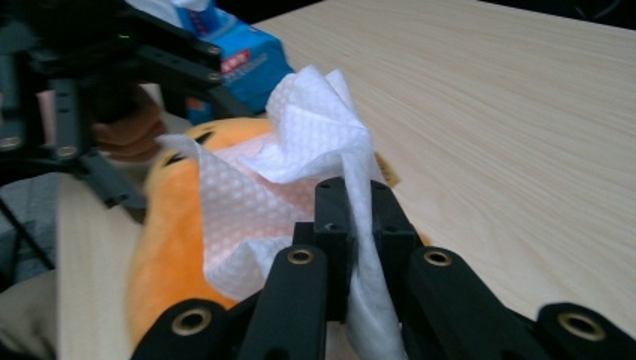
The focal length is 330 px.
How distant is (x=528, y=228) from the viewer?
0.201 meters

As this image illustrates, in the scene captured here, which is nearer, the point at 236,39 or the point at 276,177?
the point at 276,177

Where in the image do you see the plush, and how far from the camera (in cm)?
[167, 239], 10.5 cm

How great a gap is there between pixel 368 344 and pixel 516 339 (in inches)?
1.35

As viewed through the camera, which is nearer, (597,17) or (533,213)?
(533,213)

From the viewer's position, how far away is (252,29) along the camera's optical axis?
0.319 metres

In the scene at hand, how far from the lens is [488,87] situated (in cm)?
32.1

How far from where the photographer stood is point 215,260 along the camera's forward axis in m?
0.100

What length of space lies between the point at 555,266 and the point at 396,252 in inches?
6.29

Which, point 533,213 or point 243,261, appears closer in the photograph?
point 243,261

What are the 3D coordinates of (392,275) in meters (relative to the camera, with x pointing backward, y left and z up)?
(-0.076, -0.017, -0.022)

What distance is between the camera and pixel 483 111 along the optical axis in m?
0.294

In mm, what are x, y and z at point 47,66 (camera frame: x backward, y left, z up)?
(-167, 140, 59)

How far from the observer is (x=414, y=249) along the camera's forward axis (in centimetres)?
7.4

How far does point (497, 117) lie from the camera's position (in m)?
0.284

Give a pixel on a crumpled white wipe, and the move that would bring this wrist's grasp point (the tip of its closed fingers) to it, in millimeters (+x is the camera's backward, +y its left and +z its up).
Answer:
(300, 143), offset (6, 14, 19)

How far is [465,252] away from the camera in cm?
19.5
